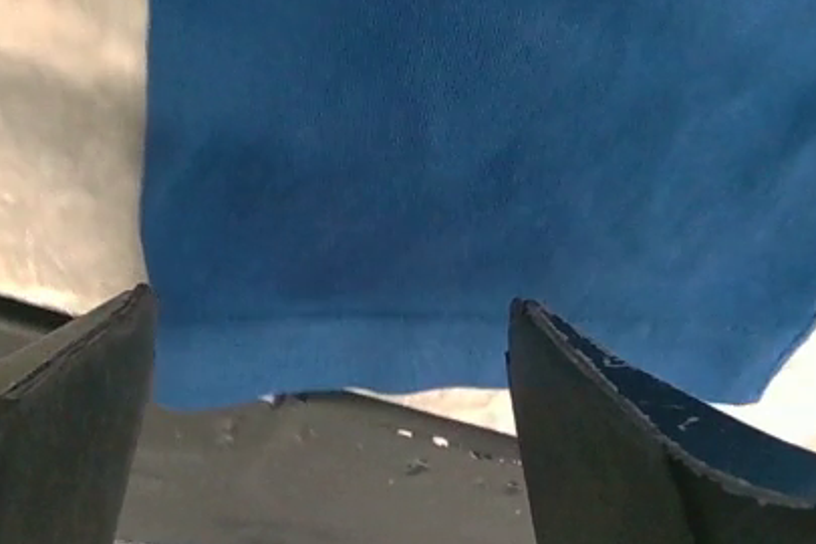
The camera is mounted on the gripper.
fingertip-to-cloth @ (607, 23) distance: 7.7cm.
